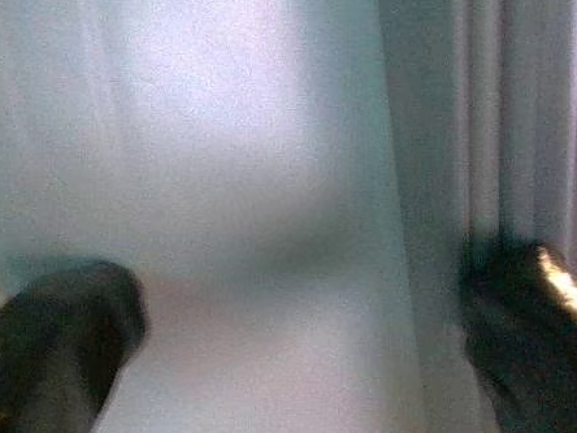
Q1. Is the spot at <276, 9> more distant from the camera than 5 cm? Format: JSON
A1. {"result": true}

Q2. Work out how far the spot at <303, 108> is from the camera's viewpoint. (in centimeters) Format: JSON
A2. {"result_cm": 8.6}

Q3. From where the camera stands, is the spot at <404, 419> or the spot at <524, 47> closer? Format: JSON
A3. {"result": "spot at <524, 47>"}

